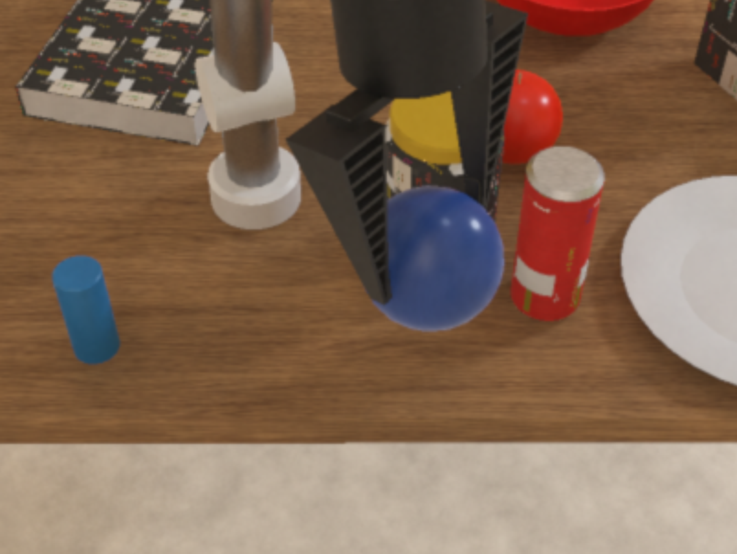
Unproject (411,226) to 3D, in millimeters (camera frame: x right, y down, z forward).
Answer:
(19, -22, 508)

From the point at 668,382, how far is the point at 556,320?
0.304ft

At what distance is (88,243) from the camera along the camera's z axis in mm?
921

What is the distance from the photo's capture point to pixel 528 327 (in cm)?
86.3

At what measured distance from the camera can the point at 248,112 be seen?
0.846 metres

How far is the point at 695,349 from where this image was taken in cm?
83.1

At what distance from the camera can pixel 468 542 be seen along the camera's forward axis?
1732 mm

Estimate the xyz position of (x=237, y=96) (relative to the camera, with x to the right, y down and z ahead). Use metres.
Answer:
(-0.093, -0.129, 0.836)

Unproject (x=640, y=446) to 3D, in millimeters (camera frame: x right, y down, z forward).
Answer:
(431, 268, 1838)

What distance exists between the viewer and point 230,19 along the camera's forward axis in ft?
2.550

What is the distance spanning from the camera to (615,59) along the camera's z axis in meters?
1.074

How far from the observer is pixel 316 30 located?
1.102 m

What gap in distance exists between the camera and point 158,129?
99.5cm
